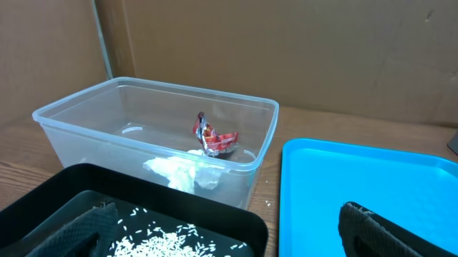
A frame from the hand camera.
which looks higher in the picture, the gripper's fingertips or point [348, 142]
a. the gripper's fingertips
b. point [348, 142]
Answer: b
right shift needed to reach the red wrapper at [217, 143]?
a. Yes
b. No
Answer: b
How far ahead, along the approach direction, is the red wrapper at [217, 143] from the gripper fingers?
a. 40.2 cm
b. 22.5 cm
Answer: b
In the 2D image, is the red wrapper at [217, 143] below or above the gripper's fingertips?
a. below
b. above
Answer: b
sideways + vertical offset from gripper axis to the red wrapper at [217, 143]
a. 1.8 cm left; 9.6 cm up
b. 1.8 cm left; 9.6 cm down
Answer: b
